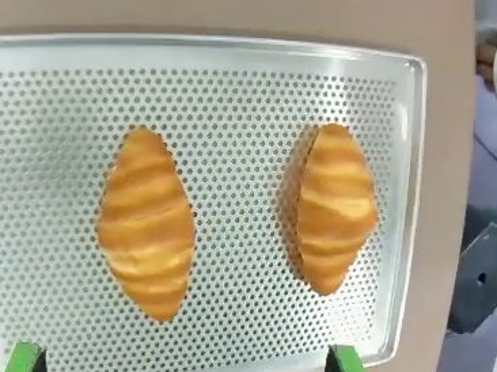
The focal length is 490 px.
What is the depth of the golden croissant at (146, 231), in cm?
37.0
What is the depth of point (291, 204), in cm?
41.3
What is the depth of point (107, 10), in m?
0.341
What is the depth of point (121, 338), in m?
0.401
